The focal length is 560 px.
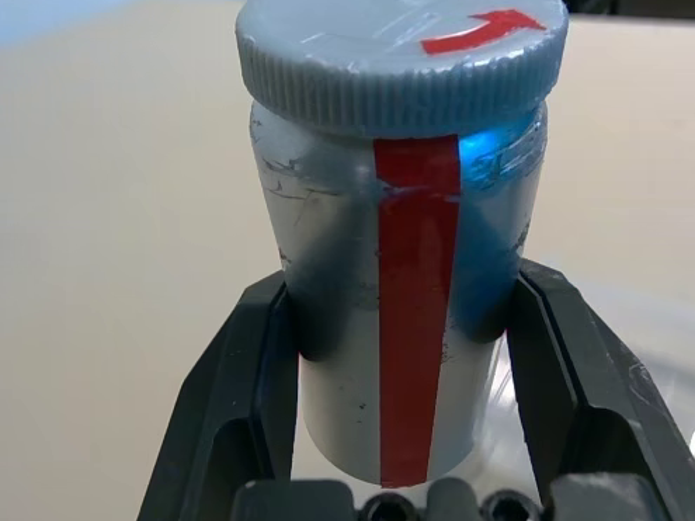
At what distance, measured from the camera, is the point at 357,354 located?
4.10 inches

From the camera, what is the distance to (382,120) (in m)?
0.073

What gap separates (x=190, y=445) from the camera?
0.077 meters

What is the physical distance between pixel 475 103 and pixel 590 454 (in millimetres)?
53

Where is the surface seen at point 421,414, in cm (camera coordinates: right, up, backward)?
(1.5, -3.1, -11.1)

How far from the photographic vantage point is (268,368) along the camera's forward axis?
0.295 feet

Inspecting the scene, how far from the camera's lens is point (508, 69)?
0.071 m

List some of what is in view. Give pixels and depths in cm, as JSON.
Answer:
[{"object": "bottle", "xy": [332, 245], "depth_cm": 8.9}]

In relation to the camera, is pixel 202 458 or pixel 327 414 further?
pixel 327 414

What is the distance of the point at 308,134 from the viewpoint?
3.19 inches

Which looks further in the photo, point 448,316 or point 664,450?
point 448,316

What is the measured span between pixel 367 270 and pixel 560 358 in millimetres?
34

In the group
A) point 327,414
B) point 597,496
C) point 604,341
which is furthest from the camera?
point 327,414

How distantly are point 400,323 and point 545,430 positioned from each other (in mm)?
30

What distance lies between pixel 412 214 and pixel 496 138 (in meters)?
0.016

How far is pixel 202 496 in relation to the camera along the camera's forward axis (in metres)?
0.070

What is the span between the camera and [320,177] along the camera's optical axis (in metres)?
0.082

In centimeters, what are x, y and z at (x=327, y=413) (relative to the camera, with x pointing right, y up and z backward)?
(-0.4, -3.3, -12.0)
